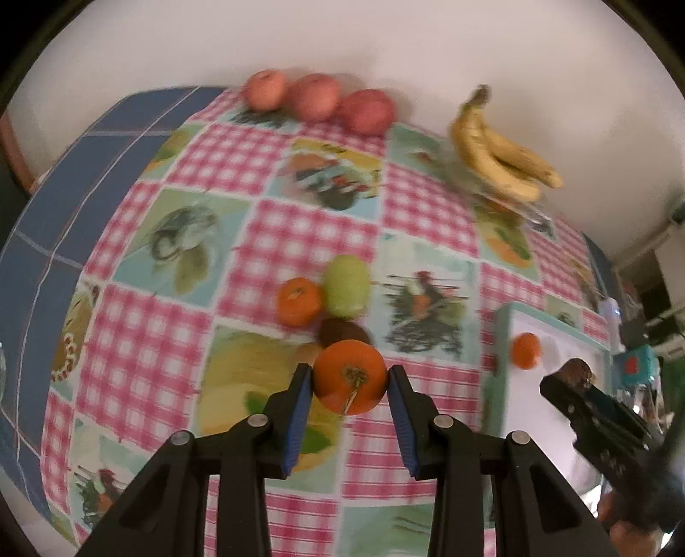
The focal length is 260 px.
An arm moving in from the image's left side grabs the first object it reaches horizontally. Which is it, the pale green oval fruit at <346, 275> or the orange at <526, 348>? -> The pale green oval fruit
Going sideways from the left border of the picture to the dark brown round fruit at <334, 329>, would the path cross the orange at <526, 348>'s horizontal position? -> No
